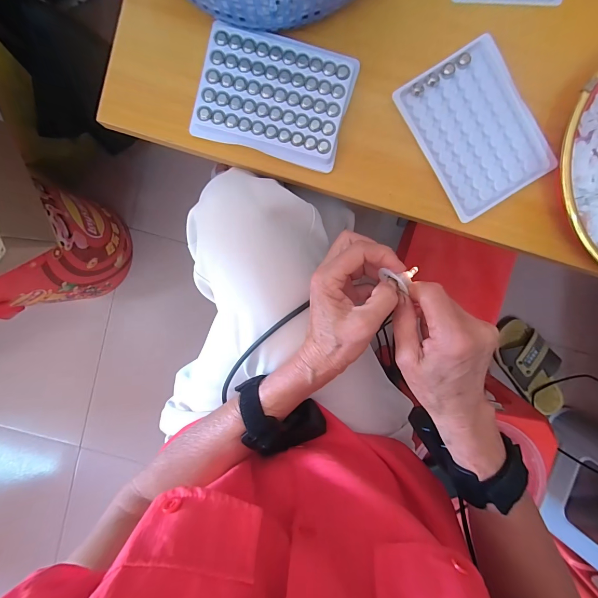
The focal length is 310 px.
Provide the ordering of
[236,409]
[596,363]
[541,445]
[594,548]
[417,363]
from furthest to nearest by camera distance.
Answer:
[596,363] > [594,548] > [541,445] > [236,409] > [417,363]

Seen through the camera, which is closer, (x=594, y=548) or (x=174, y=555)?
(x=174, y=555)

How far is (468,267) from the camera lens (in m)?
0.682

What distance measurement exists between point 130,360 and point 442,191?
89.0 centimetres

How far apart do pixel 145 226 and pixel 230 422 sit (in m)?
0.695

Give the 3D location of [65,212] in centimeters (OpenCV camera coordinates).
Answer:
(-43.2, -16.0, 56.8)

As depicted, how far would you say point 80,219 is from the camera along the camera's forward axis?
1.968ft

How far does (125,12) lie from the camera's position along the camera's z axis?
0.261 meters

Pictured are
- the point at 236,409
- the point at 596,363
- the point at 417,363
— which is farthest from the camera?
the point at 596,363

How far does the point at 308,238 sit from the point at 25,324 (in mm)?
1241

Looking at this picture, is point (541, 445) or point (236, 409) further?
point (541, 445)

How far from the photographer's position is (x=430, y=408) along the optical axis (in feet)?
0.818

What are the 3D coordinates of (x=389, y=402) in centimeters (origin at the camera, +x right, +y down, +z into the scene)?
(10.1, 11.5, 34.1)

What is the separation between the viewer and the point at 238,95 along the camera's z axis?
259mm

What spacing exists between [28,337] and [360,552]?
53.84 inches

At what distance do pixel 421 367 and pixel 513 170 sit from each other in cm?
19.7

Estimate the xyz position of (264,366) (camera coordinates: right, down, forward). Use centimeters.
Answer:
(-3.3, 6.6, 30.2)

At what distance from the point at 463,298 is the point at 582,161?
0.458 m

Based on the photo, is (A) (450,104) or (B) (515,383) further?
(B) (515,383)

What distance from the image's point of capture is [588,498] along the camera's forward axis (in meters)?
0.847

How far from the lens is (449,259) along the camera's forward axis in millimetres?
684

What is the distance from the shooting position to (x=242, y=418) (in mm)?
261

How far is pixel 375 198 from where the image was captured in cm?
28.1
